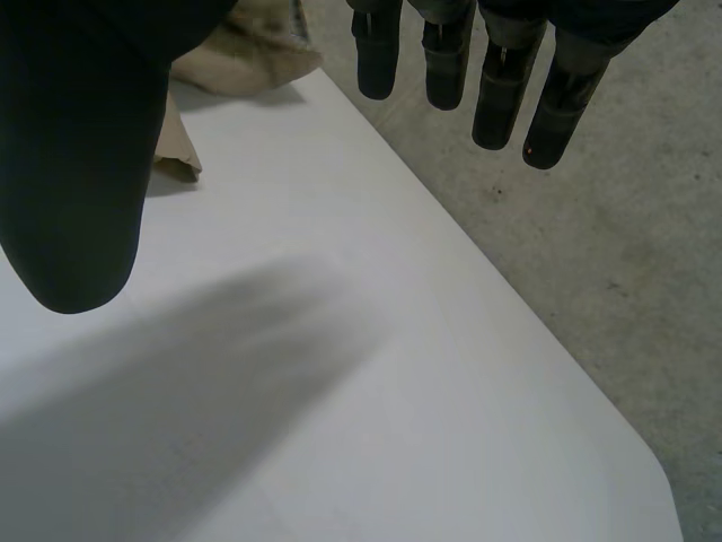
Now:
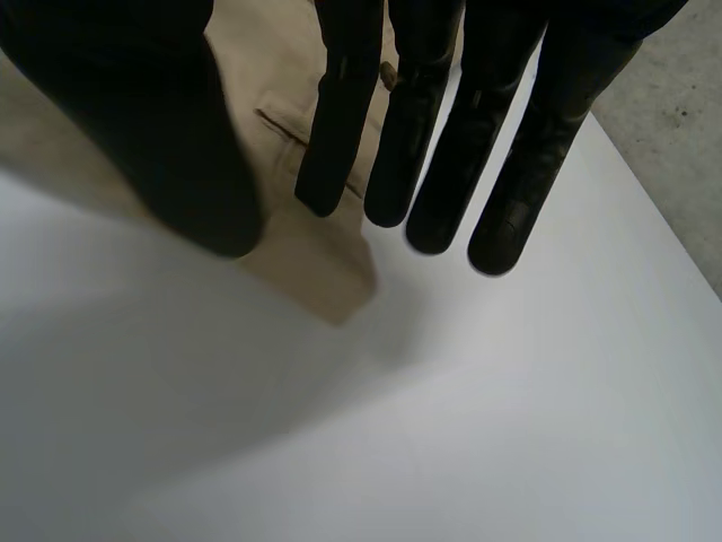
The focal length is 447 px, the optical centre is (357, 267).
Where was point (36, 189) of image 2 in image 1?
out of view
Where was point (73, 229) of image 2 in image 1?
out of view
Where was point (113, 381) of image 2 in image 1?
out of view
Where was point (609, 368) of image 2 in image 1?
[508, 485]
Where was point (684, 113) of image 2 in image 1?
[499, 191]
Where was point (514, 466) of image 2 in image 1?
out of view
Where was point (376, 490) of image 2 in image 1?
out of view
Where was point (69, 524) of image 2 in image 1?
out of view
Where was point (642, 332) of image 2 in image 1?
[518, 425]
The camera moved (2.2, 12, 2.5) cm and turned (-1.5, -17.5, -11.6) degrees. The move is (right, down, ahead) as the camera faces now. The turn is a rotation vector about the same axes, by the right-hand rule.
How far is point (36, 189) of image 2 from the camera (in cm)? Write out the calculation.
In image 1: out of view, so can't triangulate
Estimated depth ≈ 12.1 cm
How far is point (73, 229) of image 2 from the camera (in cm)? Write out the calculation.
In image 1: out of view, so can't triangulate
Estimated depth ≈ 12.0 cm
